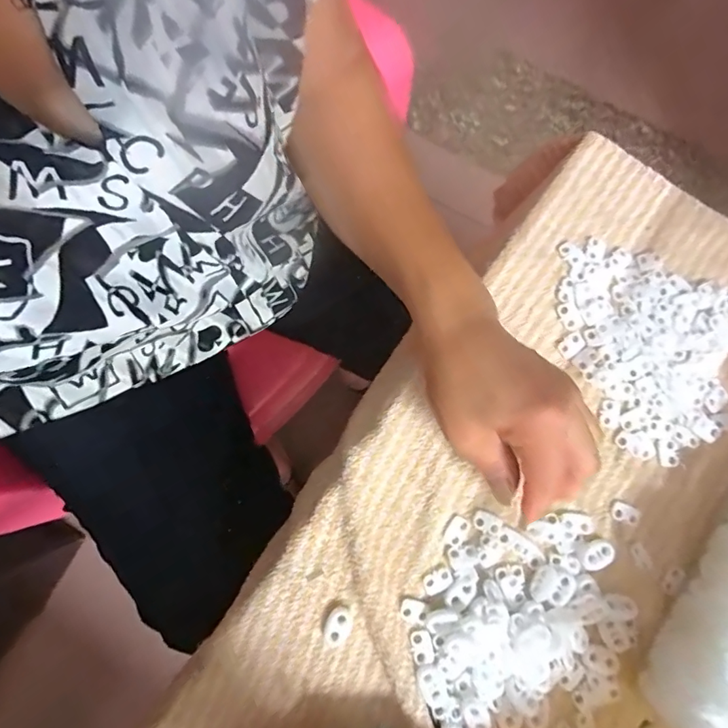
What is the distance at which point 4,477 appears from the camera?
0.354 meters

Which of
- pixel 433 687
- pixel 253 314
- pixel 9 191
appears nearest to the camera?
pixel 9 191

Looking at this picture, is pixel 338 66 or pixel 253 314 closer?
pixel 338 66

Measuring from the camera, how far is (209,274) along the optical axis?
0.274 metres

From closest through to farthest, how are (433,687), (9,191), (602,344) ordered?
(9,191)
(433,687)
(602,344)

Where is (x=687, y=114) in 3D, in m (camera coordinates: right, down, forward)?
(0.895, -0.690, 1.321)

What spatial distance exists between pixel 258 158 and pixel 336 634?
0.901 ft

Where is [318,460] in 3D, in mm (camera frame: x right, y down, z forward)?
(-110, 233, 1150)

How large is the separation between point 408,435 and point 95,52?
0.251 meters

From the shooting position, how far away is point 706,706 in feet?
0.785

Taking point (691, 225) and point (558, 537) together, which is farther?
point (691, 225)

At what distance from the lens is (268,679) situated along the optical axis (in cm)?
29.2

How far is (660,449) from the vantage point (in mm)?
324

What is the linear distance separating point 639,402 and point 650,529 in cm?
8.6

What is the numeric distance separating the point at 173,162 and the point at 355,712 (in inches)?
12.47

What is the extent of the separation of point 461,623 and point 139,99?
0.315 m

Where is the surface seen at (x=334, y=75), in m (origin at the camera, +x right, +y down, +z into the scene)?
(-0.018, -0.180, 0.298)

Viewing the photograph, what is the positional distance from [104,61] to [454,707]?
370 mm

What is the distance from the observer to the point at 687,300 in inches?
13.24

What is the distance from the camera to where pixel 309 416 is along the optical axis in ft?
3.874

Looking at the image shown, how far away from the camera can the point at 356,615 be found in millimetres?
297

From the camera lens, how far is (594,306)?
0.330 metres

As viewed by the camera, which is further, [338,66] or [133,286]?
[338,66]
